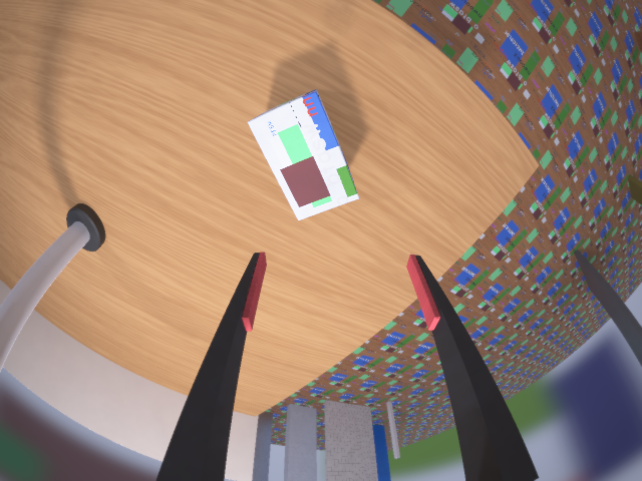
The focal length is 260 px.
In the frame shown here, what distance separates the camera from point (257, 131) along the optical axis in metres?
0.193

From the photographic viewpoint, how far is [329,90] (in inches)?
9.75

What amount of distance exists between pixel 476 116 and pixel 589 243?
6.296 ft

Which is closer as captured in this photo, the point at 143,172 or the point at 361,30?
the point at 361,30

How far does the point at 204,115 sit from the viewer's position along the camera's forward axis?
0.842 feet

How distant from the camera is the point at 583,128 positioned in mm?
741

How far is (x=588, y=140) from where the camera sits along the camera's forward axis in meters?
0.769

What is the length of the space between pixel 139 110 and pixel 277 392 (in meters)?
0.727

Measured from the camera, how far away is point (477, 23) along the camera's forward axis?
58.1cm

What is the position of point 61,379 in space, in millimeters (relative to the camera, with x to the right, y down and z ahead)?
(-845, 453, 458)

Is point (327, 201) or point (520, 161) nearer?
point (327, 201)

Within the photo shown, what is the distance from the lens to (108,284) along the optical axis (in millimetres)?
412

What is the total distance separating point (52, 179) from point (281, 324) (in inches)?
20.16

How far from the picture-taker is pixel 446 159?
0.952 ft

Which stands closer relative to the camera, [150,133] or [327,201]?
[327,201]

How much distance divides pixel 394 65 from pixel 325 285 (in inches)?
12.59

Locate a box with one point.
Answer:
(305, 154)

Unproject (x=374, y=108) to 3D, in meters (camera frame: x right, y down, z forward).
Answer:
(0.059, -0.145, 0.259)
